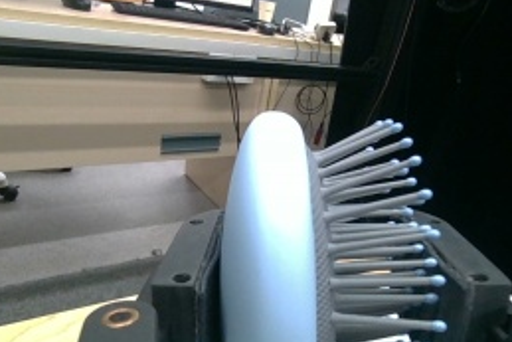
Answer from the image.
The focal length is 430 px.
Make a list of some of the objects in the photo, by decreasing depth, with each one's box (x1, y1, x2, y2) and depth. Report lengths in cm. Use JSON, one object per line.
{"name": "paper cup", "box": [259, 0, 275, 22], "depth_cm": 178.2}
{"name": "black keyboard", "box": [111, 2, 249, 32], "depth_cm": 135.5}

